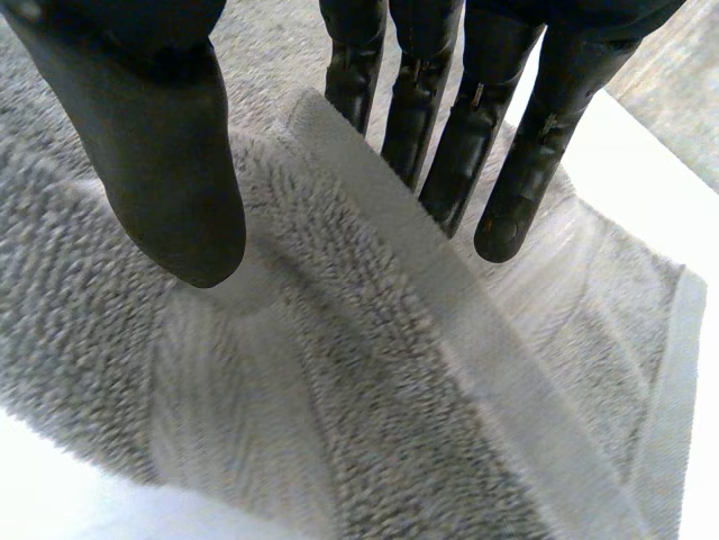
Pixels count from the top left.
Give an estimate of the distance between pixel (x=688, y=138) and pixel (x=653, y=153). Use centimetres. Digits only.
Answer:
5.4
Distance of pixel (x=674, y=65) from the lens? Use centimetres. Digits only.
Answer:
47.1
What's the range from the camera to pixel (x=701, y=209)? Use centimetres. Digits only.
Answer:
42.1
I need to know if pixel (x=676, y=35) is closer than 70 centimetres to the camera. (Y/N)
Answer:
Y.
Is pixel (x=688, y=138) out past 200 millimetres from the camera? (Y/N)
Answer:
Y.
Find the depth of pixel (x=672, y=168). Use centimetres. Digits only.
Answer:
45.9
